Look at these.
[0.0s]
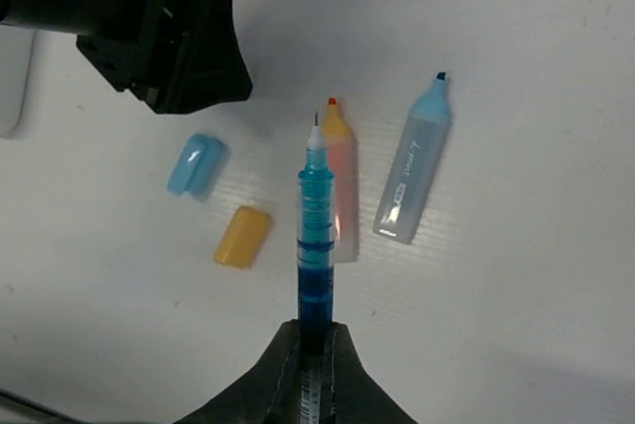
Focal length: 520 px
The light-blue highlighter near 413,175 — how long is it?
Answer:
10.4 centimetres
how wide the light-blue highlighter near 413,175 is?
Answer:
2.6 centimetres
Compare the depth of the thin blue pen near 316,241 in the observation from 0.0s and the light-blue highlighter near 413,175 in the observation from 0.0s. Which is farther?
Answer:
the light-blue highlighter
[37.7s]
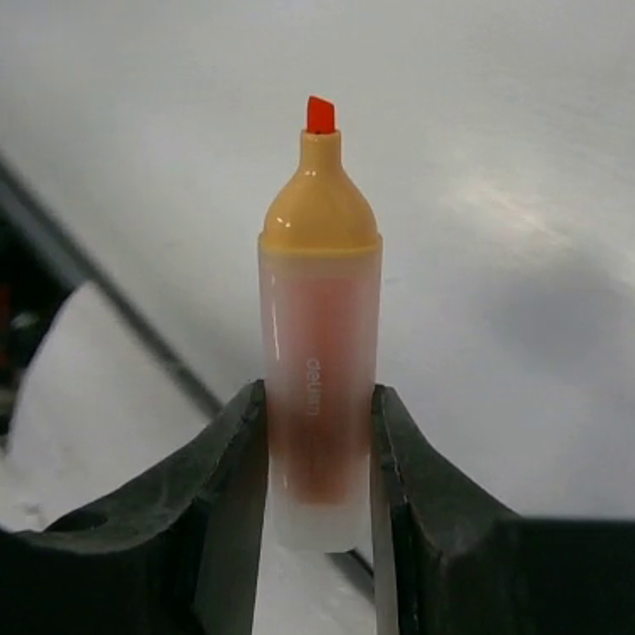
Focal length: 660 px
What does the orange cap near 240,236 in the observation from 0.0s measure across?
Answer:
2.5 centimetres
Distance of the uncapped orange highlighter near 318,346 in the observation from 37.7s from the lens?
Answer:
13.0 centimetres
